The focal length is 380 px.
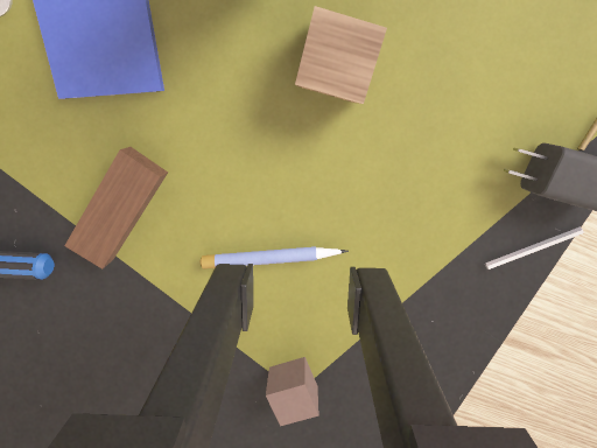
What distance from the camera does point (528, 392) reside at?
4.105 feet

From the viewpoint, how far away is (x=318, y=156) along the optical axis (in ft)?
0.760

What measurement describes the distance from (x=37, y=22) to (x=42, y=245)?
5.40 inches

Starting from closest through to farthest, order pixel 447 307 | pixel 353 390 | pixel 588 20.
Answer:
1. pixel 588 20
2. pixel 447 307
3. pixel 353 390

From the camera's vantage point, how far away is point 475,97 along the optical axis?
219 millimetres

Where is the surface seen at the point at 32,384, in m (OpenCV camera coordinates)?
(-0.207, 0.124, 0.293)

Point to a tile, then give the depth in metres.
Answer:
(99, 47), 0.209 metres

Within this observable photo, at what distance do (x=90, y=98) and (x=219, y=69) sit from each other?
0.261 ft

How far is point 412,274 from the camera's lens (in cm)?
25.6

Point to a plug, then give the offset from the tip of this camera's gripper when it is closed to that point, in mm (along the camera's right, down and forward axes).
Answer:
(561, 175), offset (143, -53, 45)

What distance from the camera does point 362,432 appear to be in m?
0.302

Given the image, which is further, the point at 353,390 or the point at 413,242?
the point at 353,390

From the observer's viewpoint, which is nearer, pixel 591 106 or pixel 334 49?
pixel 334 49

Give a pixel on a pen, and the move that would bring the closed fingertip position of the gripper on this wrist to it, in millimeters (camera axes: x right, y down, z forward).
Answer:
[269,257], offset (-20, -5, 83)

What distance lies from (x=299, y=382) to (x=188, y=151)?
16.8 centimetres

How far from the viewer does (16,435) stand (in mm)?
311

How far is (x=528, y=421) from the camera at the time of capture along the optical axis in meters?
1.290

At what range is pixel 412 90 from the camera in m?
0.218

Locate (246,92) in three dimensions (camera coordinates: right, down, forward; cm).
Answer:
(-3.0, -7.7, 22.0)

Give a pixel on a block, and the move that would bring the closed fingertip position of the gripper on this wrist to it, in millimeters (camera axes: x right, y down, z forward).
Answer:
(339, 55), offset (19, -107, 20)

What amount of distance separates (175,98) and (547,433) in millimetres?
1637
